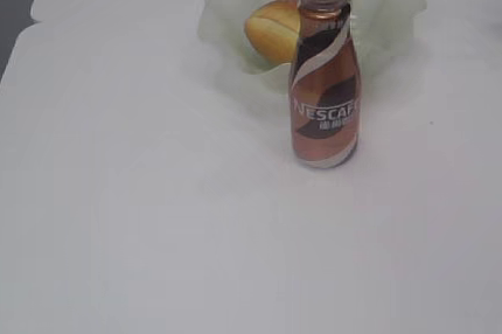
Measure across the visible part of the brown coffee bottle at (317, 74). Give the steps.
Physical size ≈ 5.2 cm
Opposite edges: (291, 74), (360, 74)
Apparent size = 360 - 291 = 69 px
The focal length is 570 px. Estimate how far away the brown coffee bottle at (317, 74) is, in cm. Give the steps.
Depth = focal length * physical size / apparent size = 570 * 5.2 / 69 = 43.0 cm
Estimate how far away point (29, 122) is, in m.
0.562
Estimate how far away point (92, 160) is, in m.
0.520
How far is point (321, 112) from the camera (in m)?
0.444
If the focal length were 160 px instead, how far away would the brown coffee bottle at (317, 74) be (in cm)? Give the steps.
Depth = focal length * physical size / apparent size = 160 * 5.2 / 69 = 12.1 cm
